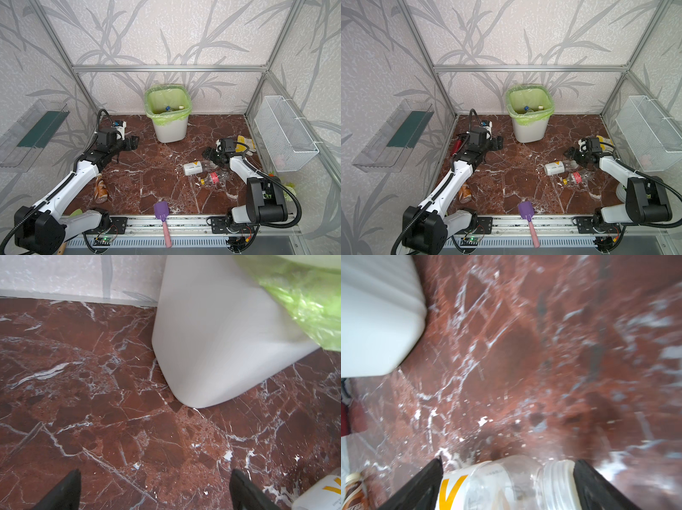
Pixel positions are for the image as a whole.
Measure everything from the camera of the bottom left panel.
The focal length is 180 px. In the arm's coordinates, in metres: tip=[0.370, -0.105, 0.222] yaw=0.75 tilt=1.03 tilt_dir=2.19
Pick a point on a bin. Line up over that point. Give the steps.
Bin: pixel (218, 333)
Spot straight below the gripper: (124, 492)
Error right in the picture ≈ 0.073 m
Error up in the picture ≈ 0.133 m
Picture right, in the arm's axes = (cos(yaw), sin(yaw)) = (cos(0.75), sin(0.75)) = (0.732, 0.682)
Picture up, in the arm's axes = (-sin(yaw), cos(yaw)) = (-0.682, 0.732)
Move = error right * picture right + error up * picture up = 0.073 * (0.732, 0.682) + 0.133 * (-0.682, 0.732) = (-0.037, 0.147) m
New position = tip + move = (0.370, -0.105) + (-0.037, 0.147) = (0.333, 0.042) m
Length of the move = sqrt((-0.037)^2 + 0.147^2) = 0.152 m
Lined up to begin with (within 0.02 m)? 0.152 >= 0.02, so no
